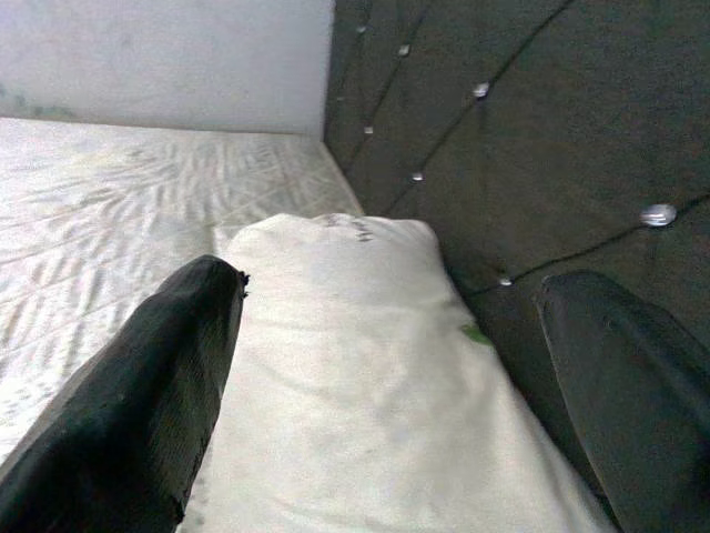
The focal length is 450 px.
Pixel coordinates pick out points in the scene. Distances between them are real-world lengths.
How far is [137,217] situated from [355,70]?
1.824 feet

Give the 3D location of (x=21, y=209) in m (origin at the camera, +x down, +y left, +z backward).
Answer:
(-0.095, 0.602, -0.813)

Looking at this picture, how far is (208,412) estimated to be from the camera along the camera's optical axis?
82mm

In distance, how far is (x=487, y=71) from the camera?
0.542m

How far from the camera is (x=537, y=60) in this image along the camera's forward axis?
0.462m

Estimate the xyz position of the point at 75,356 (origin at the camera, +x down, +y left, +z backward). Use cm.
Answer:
(11.8, 34.9, -56.2)

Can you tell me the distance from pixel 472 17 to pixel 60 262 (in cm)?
69.7

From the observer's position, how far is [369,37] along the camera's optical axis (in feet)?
2.997

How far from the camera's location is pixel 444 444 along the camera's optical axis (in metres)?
0.351

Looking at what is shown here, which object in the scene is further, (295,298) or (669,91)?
(295,298)

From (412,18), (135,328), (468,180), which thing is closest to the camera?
(135,328)

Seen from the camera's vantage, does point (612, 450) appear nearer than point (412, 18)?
Yes

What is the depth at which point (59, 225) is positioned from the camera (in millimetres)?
788

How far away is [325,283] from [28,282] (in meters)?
0.470

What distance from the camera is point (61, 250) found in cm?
73.3

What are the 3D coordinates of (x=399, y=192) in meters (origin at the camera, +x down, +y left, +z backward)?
(-0.122, -0.076, -0.795)

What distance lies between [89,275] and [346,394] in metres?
0.514

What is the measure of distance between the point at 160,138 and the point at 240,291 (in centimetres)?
120.3

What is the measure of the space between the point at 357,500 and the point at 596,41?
42.2 centimetres

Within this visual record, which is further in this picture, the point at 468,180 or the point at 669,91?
the point at 468,180

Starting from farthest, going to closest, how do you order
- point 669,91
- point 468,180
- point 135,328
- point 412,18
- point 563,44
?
point 412,18 > point 468,180 > point 563,44 > point 669,91 > point 135,328

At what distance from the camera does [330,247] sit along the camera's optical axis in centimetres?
57.7

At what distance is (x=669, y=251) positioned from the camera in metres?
0.333
